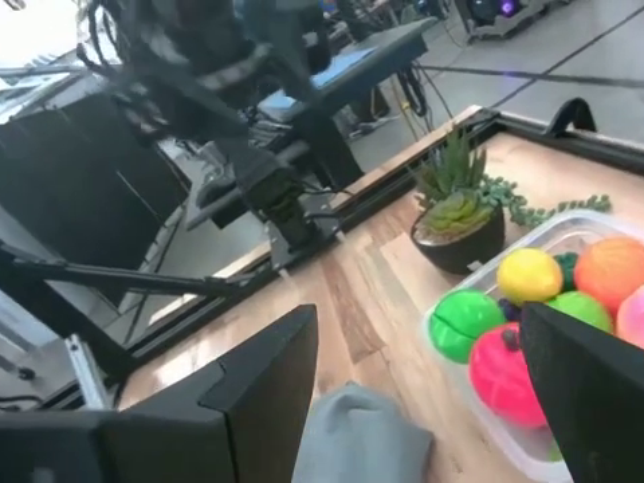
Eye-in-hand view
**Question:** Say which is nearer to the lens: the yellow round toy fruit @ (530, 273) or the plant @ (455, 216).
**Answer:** yellow round toy fruit

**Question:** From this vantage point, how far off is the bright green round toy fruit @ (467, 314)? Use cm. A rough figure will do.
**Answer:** 28

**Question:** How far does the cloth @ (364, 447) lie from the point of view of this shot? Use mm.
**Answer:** 307

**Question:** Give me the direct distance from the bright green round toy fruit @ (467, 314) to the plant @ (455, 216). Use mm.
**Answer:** 167

